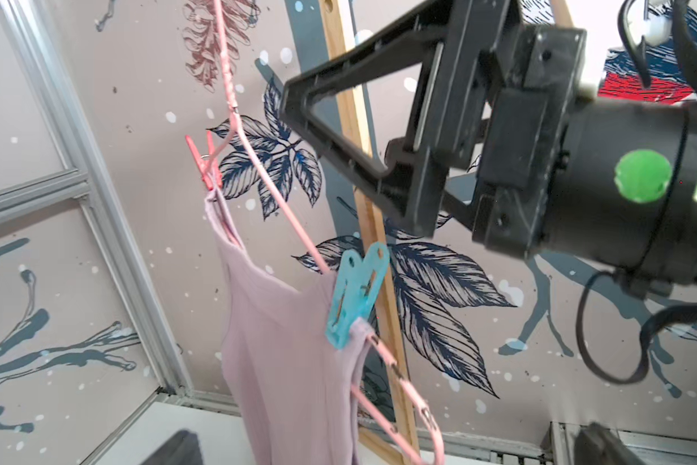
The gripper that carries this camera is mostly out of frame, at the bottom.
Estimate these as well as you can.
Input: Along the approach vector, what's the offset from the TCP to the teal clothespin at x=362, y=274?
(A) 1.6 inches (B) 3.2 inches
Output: (B)
